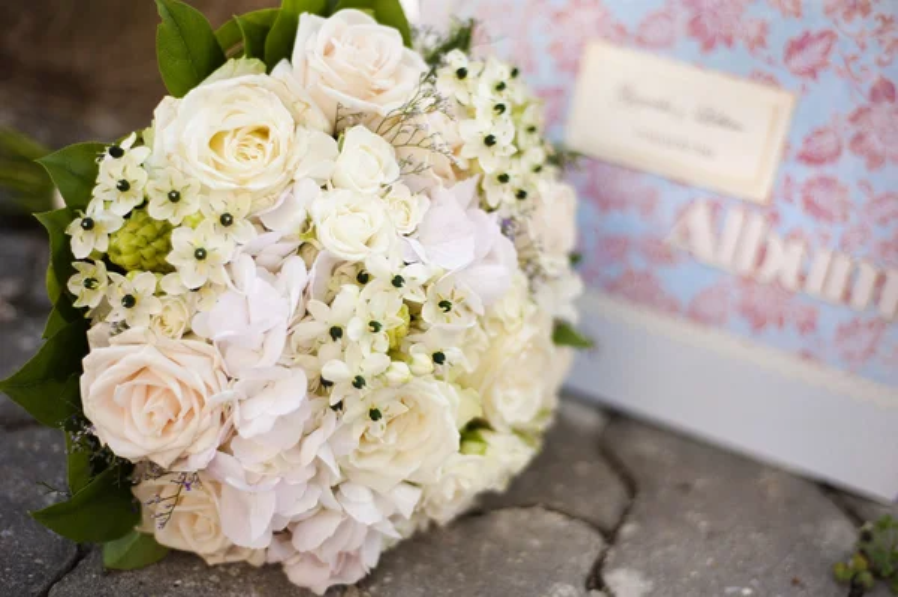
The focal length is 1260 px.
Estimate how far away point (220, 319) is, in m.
0.520
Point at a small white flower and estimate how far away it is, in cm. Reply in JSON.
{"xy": [352, 223], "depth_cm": 52.7}
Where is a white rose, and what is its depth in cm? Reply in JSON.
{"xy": [232, 133], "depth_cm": 53.2}
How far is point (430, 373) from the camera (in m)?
0.541
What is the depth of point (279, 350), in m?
0.514
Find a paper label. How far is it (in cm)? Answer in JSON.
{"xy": [678, 120], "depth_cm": 67.9}
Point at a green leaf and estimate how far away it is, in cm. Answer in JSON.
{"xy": [95, 510], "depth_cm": 55.2}
